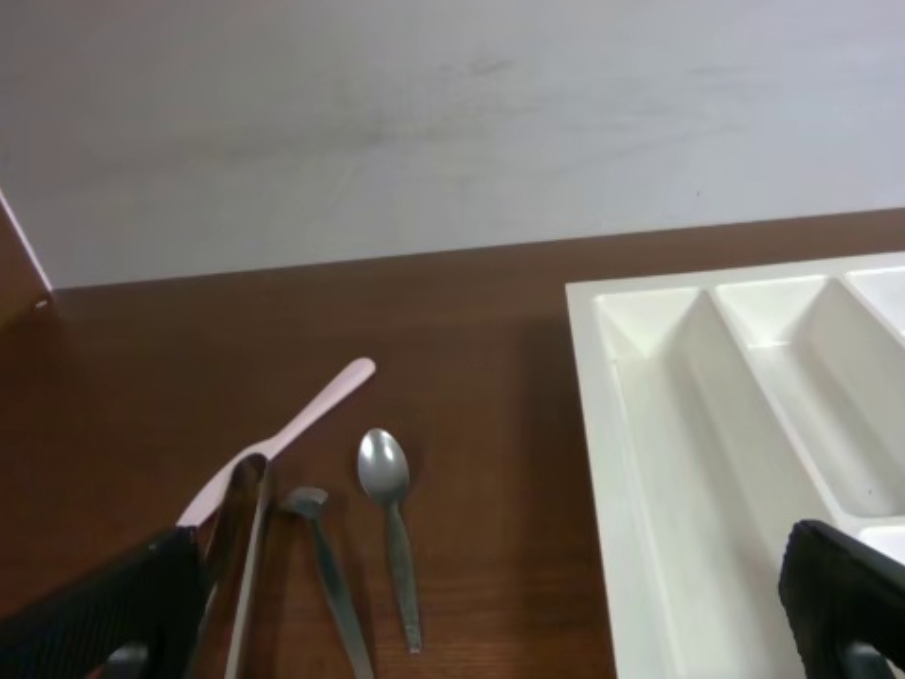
If you were moving the white tray at x=858, y=393 instead, would you move it right or left, as the camera sees it, to put it dead centre? Return JSON.
=> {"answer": "left"}
Would shifting the gripper slightly leftward, as seen by the camera, bring it nearer to the spoon at x=379, y=453? Return JSON.
=> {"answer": "yes"}
A stop to keep the spoon at x=379, y=453 from being dragged toward the gripper should go on which side of the spoon at x=379, y=453, left or right, in the camera's view? Return JSON.
=> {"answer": "right"}
